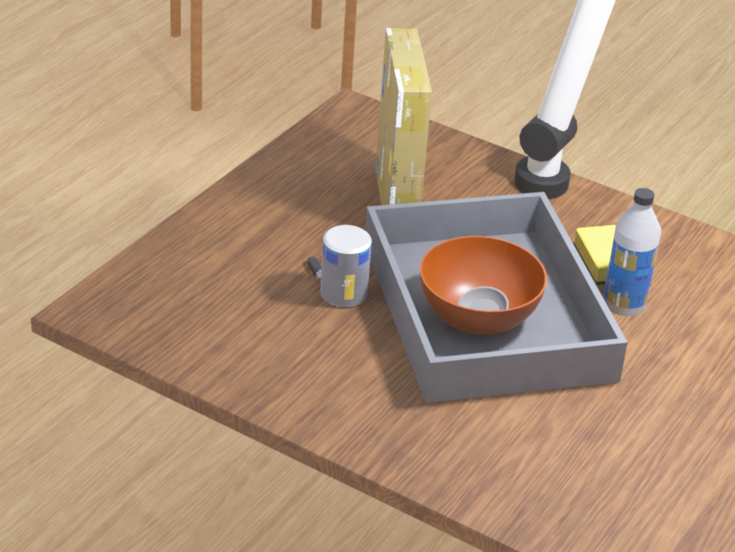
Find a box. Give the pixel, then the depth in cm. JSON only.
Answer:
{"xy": [403, 118], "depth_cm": 271.0}

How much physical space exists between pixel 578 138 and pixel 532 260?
5.449 ft

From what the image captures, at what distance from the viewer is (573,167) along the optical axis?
13.720 feet

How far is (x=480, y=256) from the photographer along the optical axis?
2.725 meters

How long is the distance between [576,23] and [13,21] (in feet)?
7.354

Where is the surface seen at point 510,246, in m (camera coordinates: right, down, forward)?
(0.224, -0.047, 2.705)

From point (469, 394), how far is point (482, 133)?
183.8cm

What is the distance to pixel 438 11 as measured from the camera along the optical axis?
4788 mm

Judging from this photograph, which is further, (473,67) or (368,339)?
(473,67)

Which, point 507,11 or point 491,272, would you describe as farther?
point 507,11

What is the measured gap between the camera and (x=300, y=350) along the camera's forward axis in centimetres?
259.7

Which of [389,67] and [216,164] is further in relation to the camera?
[216,164]

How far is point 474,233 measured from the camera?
112.33 inches

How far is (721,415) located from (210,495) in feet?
3.496

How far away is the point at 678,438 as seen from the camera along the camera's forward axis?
97.92 inches

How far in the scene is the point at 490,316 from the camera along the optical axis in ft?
8.415

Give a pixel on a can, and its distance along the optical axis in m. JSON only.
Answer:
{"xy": [345, 266], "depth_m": 2.637}

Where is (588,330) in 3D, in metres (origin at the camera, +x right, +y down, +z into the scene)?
(0.340, 0.084, 2.668)

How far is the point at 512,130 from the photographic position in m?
4.302
